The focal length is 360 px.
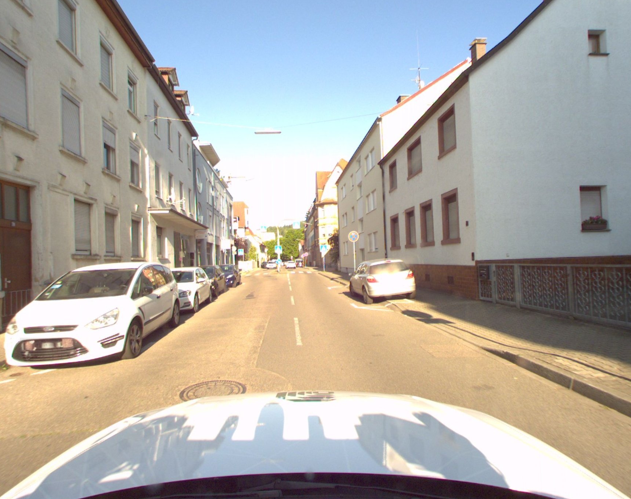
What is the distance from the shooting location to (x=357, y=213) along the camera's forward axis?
2950 centimetres

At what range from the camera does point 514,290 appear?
9430 millimetres

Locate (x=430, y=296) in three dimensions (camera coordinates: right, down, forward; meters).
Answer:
(4.04, 1.64, 12.75)

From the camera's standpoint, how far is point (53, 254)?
1002 cm

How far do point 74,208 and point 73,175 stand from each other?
1.04 meters

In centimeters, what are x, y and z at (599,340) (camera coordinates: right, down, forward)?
(452, 144, 586)

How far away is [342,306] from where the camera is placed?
11708mm

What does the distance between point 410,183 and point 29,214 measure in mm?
14322

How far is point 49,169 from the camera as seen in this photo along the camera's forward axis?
9890mm

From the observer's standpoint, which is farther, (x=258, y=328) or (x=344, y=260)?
(x=344, y=260)

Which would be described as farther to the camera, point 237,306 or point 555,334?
point 237,306

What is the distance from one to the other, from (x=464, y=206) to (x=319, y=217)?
48633 mm

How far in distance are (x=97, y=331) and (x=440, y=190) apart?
12.0 m

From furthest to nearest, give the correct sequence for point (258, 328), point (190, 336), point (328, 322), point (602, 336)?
point (328, 322), point (258, 328), point (190, 336), point (602, 336)

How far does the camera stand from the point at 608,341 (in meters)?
5.76

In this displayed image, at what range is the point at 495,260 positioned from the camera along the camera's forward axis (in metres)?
11.3

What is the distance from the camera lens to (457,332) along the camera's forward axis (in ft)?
24.2

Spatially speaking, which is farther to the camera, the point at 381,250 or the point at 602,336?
the point at 381,250

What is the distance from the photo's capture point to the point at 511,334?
6.90 metres

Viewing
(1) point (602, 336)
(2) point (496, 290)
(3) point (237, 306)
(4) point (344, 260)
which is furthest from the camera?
(4) point (344, 260)

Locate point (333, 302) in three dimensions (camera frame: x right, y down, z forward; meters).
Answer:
(0.64, 1.89, 12.80)

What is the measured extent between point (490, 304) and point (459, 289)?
194 centimetres

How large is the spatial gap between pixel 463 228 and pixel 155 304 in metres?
9.68
